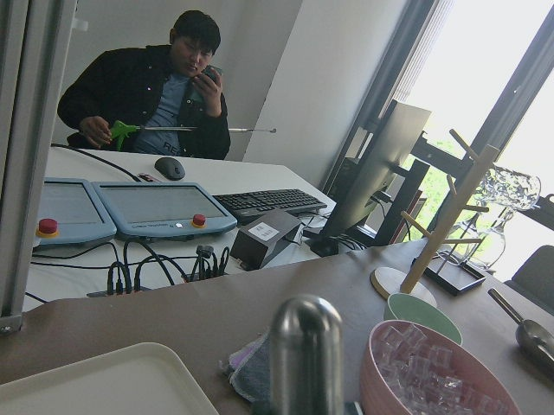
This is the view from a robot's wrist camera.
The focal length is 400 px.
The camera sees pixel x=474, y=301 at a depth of 96.4 centimetres.
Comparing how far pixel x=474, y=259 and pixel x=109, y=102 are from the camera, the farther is pixel x=109, y=102.
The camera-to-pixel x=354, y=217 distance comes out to 100.1 centimetres.
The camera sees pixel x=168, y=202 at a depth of 96.9 centimetres.
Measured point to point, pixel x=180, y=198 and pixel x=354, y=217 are 43.7 centimetres apart.
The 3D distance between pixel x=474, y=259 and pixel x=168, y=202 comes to 81.9 centimetres.
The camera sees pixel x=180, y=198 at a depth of 101.0 centimetres.
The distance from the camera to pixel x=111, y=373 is 42.4 centimetres.
